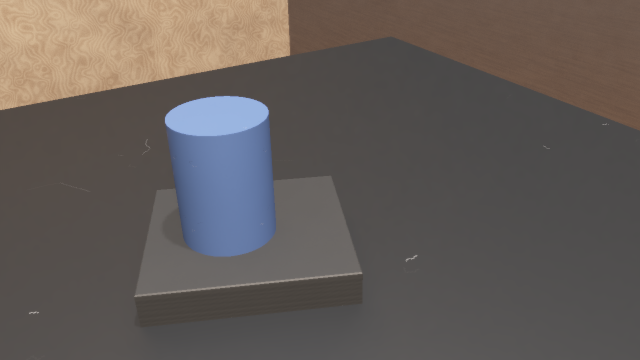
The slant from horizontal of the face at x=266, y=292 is 90 deg.
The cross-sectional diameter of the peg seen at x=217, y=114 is 4.1 cm.
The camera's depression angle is 29 deg.
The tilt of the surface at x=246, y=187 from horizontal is 90 deg.
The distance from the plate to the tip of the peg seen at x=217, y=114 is 5.5 cm.
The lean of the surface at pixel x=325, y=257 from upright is 90 deg.
